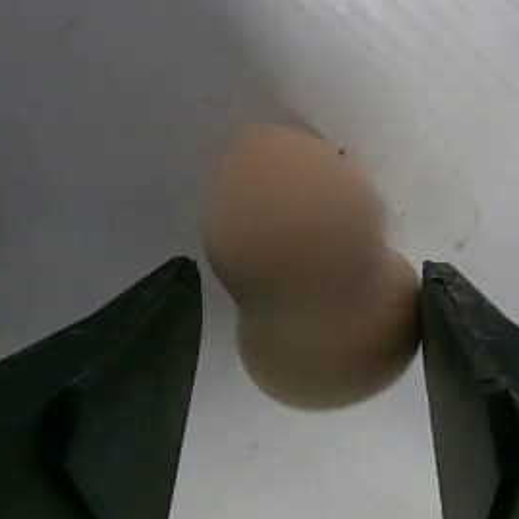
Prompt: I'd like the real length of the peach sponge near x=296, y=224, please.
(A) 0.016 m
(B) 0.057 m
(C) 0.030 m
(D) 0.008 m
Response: B

